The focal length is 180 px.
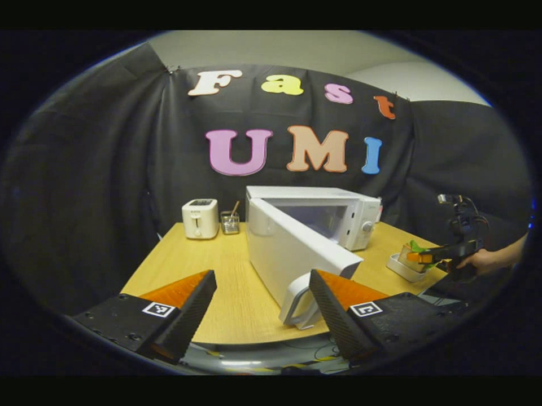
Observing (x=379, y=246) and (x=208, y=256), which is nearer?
(x=208, y=256)

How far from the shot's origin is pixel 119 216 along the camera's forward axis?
1.860 feet

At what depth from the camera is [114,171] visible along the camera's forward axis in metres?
0.511

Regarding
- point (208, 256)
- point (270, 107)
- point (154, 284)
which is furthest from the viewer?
point (270, 107)

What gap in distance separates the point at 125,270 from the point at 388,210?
147.3cm

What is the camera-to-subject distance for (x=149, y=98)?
58.3 cm

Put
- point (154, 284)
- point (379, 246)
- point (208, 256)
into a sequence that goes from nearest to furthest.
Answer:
point (154, 284) < point (208, 256) < point (379, 246)

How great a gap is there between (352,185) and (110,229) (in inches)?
47.61

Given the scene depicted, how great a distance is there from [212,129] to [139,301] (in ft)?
2.720

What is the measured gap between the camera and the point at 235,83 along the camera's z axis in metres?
0.681

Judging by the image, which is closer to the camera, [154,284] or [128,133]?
[154,284]

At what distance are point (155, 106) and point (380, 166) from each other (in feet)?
4.221

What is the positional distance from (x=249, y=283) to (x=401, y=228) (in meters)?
1.007

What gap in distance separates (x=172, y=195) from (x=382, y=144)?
121.4cm

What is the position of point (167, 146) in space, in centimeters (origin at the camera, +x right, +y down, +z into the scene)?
(-48.5, -30.7, 71.5)

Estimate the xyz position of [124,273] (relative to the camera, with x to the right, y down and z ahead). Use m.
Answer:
(-0.670, 0.367, 0.556)

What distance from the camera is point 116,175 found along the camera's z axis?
1.733 ft

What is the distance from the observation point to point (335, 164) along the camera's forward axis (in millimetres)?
878

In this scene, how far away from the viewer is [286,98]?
745 mm

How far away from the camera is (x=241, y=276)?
0.429 meters

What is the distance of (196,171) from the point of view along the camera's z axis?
2.549 feet

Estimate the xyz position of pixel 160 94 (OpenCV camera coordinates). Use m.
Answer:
(-0.556, -0.643, 0.628)

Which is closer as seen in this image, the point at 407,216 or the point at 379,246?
the point at 379,246
